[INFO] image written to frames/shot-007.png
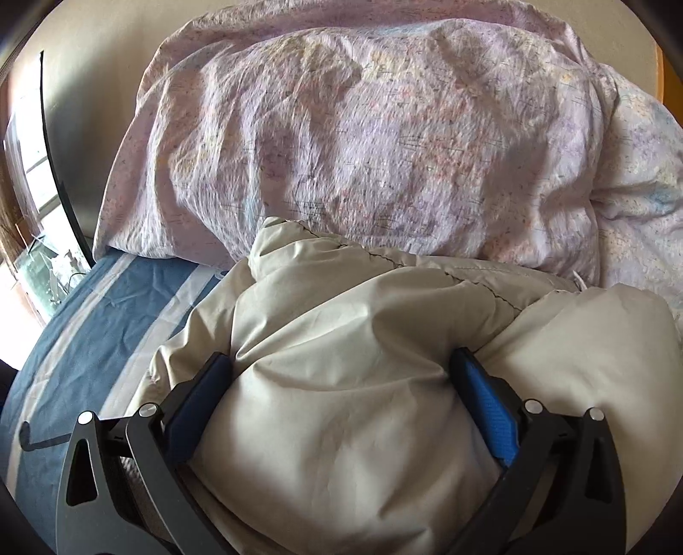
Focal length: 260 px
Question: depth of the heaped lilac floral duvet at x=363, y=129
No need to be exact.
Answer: 160 millimetres

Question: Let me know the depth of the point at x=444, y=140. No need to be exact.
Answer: 147 millimetres

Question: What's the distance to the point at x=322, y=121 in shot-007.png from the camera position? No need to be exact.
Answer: 166 millimetres

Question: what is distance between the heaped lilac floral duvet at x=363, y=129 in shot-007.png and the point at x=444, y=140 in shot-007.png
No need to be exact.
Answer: 56 millimetres

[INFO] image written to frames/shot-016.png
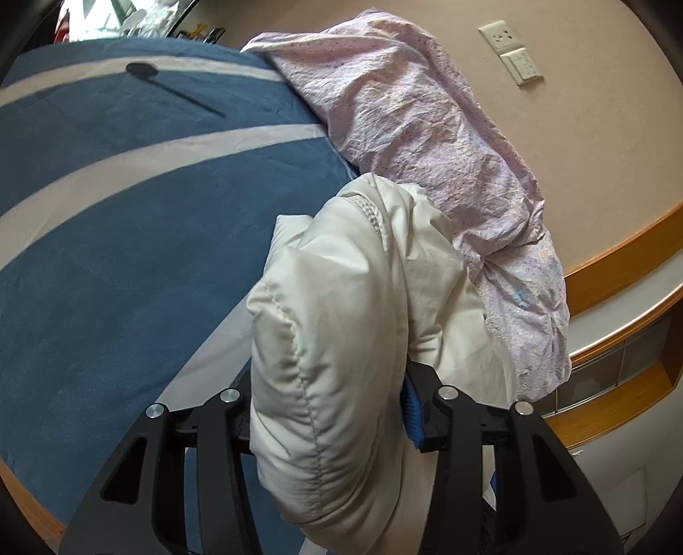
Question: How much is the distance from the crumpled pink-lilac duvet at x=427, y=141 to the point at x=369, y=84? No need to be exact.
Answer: 138 millimetres

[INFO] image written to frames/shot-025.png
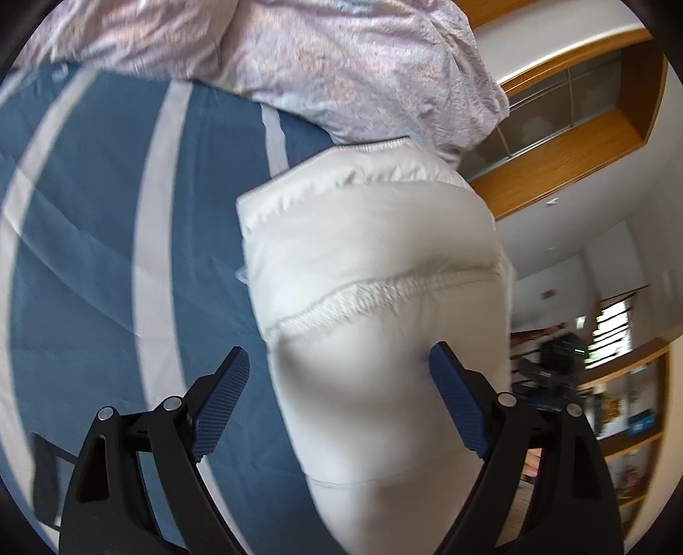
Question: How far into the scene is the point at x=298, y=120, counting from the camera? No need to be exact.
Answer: 334 millimetres

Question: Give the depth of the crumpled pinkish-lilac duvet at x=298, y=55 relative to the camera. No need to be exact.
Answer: 230 millimetres

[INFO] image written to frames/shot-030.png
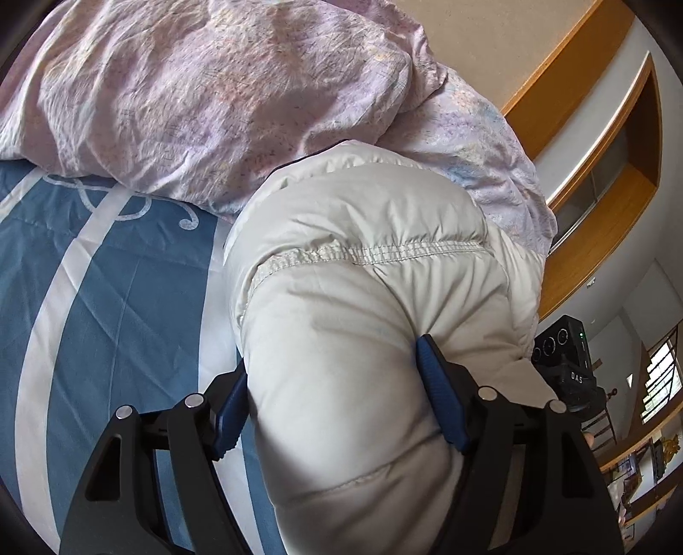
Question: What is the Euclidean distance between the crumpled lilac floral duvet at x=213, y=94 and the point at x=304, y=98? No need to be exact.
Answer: 86 millimetres

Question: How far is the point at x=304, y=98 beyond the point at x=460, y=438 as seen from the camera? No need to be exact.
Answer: 140 millimetres

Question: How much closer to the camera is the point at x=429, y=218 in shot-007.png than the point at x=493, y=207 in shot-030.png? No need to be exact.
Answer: 210 millimetres

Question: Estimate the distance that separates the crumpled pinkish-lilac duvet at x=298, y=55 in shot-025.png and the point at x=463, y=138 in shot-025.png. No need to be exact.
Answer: 367 millimetres

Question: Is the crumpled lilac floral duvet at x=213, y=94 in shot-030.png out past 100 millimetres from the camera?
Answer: yep

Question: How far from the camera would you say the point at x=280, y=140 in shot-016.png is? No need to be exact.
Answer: 273 millimetres

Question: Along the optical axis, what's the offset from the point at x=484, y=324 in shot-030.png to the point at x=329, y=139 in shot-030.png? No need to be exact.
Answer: 117 millimetres

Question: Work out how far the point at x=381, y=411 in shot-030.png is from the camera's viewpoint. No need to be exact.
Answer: 77 millimetres

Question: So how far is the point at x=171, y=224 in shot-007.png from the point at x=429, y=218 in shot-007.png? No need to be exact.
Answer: 222 millimetres

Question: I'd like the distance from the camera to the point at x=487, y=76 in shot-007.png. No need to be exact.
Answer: 137 millimetres

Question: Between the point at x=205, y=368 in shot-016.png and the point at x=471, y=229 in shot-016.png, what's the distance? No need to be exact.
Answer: 482 millimetres

